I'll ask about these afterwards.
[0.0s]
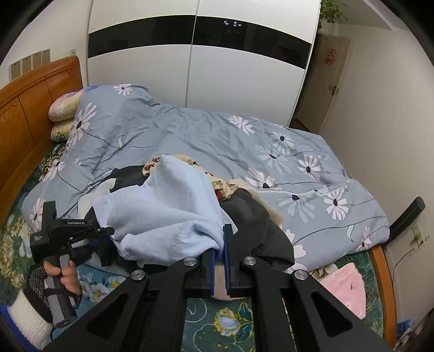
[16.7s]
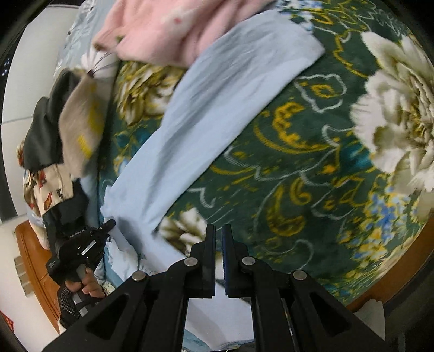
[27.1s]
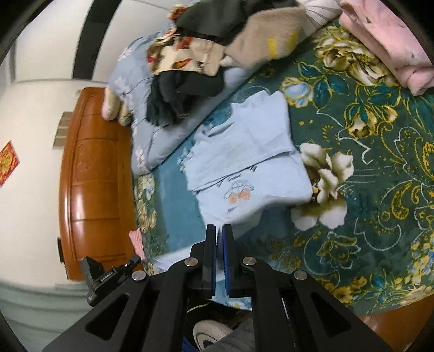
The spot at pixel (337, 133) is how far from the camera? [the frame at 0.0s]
About 194.3cm.
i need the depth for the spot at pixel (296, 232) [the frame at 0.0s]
About 50.1cm.
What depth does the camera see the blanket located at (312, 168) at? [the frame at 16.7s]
About 15.9cm.
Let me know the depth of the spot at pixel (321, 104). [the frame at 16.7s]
About 13.3cm.
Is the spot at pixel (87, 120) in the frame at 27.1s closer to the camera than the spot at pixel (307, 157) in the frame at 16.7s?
No.
